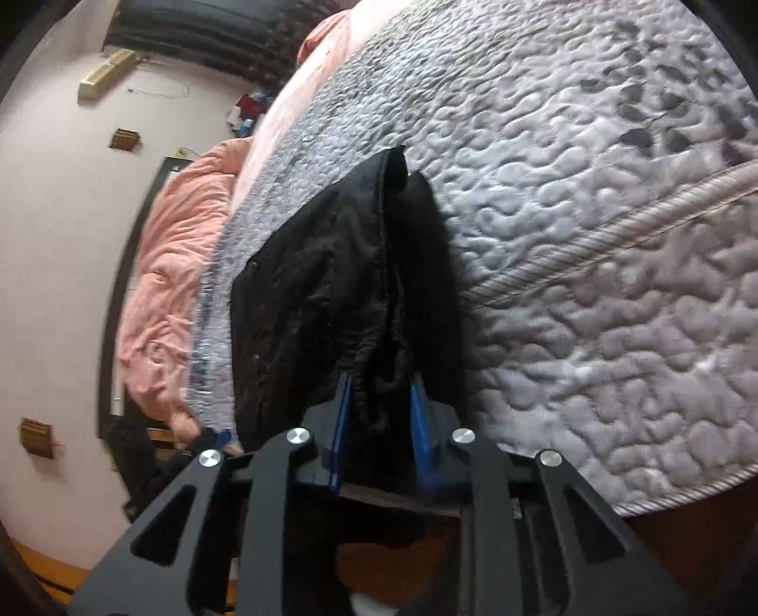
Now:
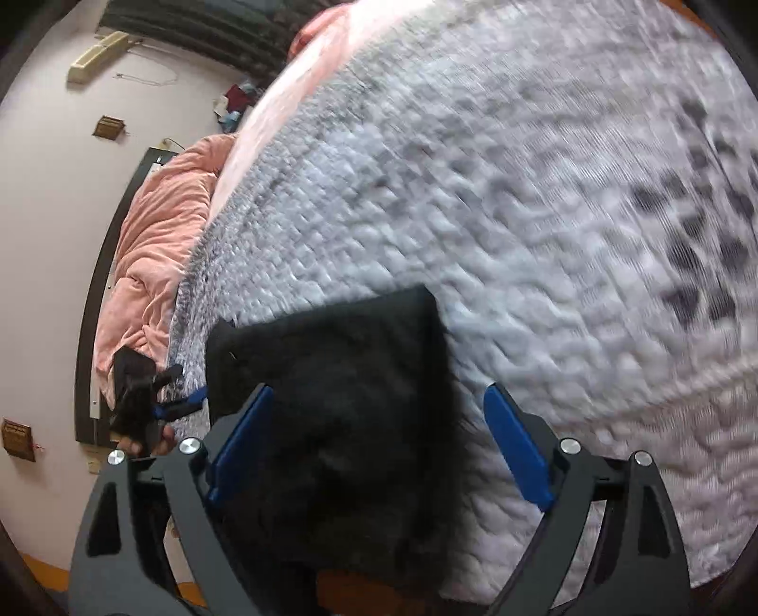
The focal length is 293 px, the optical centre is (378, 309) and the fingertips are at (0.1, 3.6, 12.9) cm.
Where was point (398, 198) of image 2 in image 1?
[401, 135]
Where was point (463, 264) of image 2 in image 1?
[458, 163]
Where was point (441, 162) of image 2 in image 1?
[433, 101]
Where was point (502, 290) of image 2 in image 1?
[492, 170]
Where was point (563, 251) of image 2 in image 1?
[534, 131]
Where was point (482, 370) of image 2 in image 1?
[484, 233]
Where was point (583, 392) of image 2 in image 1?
[574, 224]
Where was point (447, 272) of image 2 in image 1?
[444, 171]
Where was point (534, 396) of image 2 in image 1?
[531, 238]
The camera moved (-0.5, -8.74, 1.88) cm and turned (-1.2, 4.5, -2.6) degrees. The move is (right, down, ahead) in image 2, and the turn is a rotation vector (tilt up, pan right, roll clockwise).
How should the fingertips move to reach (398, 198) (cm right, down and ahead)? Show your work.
Match in image 1: (401, 135)
Lens distortion: too large to triangulate
Depth by eye ≈ 23.7 cm
Right of the camera ≈ 1.6 cm
Down from the camera ≈ -9.5 cm
Offset = (right, down, depth) - fingertips = (1.6, -9.5, 23.7) - (0.1, 3.6, 12.9) = (1.5, -13.1, 10.8) cm
Between the fingers? no
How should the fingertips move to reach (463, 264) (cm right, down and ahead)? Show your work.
Match in image 1: (458, 163)
Lens distortion: too large to triangulate
Depth by eye ≈ 18.4 cm
Right of the camera ≈ 5.5 cm
Down from the camera ≈ -2.9 cm
Offset = (right, down, depth) - fingertips = (5.5, -2.9, 18.4) - (0.1, 3.6, 12.9) = (5.4, -6.5, 5.5) cm
Between the fingers? no
